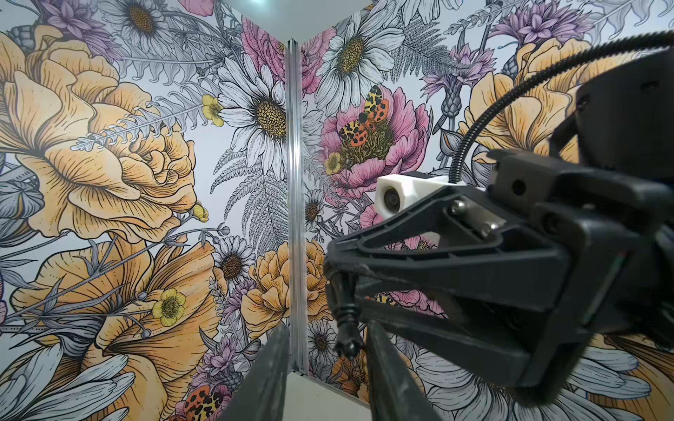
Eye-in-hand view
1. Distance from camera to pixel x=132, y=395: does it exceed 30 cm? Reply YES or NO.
YES.
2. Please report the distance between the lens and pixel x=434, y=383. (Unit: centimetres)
I'd estimate 52.1 cm.
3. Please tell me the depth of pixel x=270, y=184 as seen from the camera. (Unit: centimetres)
Close to 69.7 cm.
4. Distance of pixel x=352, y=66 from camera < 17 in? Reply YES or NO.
NO.
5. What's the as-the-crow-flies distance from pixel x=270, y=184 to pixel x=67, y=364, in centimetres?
approx 49.3 cm
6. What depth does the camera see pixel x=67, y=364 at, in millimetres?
Depth: 355 mm.
